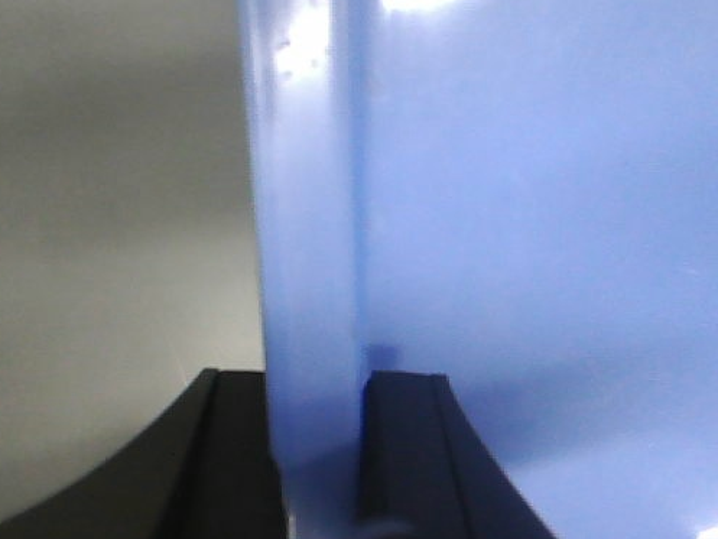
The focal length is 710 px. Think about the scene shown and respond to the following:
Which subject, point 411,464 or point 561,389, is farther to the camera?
point 561,389

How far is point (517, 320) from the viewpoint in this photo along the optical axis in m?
0.13

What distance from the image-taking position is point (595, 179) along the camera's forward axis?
128 millimetres

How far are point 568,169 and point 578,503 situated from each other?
70mm

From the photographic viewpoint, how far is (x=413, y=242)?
126 millimetres

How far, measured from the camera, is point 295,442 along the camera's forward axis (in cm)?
9.5

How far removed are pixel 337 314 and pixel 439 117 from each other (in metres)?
0.04

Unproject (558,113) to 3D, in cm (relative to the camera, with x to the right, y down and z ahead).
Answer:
(3.3, -2.6, 12.2)

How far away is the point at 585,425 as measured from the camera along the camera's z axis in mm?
144

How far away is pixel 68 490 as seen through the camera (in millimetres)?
76

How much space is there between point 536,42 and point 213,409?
7.7 cm

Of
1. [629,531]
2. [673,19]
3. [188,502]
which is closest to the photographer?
[188,502]

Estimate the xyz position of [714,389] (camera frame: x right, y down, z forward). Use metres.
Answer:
(0.068, 0.023, 0.144)

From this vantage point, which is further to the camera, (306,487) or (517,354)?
(517,354)

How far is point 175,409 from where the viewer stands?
9.7 centimetres

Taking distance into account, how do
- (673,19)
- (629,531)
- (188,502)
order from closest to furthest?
(188,502), (673,19), (629,531)

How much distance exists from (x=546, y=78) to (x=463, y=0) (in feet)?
0.06

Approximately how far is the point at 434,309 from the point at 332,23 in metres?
0.06

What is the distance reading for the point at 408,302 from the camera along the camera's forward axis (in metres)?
0.13

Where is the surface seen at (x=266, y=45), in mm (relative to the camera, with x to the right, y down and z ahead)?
(-11, -26, 81)

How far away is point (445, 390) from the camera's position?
0.11 m

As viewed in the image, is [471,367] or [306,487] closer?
[306,487]

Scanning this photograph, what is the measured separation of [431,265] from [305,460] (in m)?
0.05
